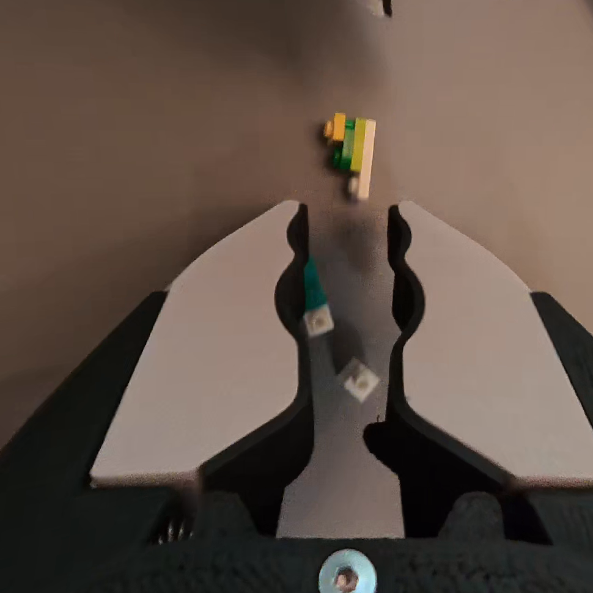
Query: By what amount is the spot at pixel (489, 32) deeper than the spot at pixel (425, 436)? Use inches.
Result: 3.2 inches
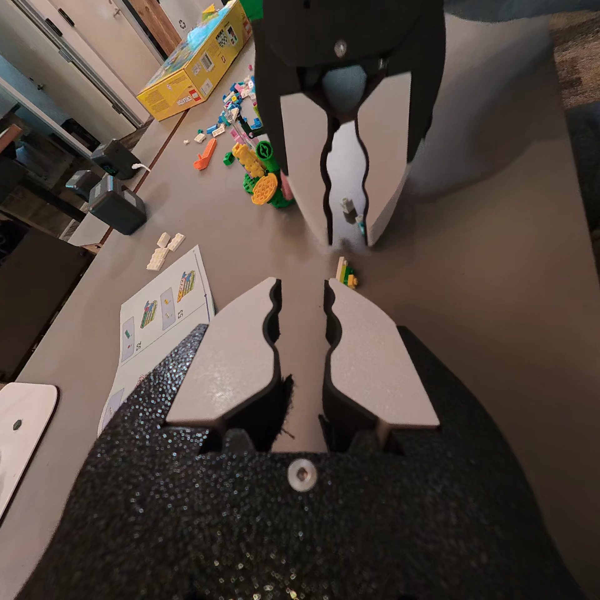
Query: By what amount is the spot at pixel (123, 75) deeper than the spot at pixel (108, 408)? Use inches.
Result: 132.0 inches
